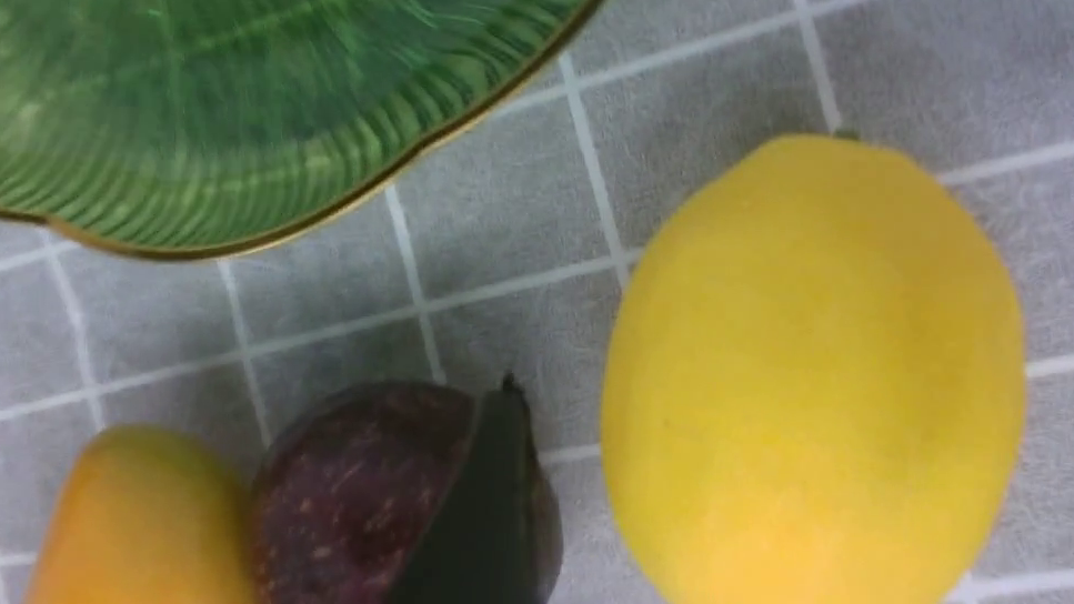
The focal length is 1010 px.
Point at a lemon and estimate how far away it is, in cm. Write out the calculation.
Position in the image: (812, 383)
Edge pixels: (606, 370), (1023, 370)
Size in the image = 1023 - 606 = 417 px
Physical size: about 6.7 cm
Distance from the camera = focal length * physical size / size in the image = 1010 * 6.7 / 417 = 16.2 cm
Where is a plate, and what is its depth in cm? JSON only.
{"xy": [166, 11], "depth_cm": 25.3}
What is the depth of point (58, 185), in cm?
24.0
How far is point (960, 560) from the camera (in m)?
0.16
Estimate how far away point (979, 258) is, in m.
0.17
